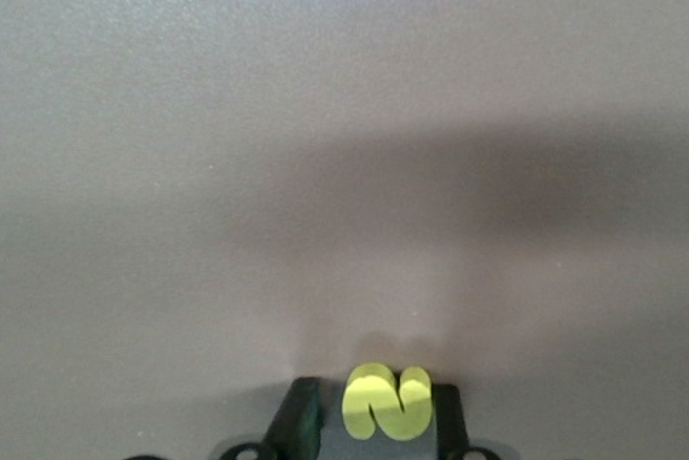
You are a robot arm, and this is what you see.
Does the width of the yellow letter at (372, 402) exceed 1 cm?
Yep
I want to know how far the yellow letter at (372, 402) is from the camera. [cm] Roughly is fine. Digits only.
15
